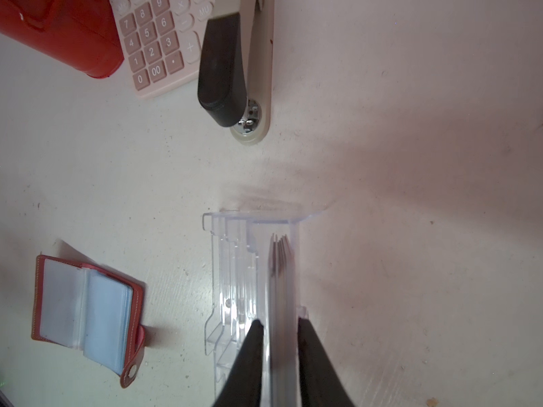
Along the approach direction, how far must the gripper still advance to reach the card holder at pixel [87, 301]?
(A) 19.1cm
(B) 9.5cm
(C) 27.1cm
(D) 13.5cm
D
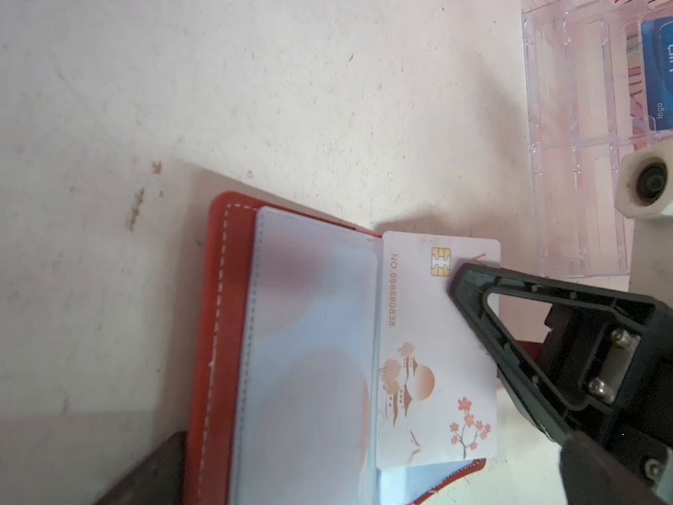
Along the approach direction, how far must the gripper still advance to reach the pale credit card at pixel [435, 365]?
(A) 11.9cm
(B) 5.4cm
B
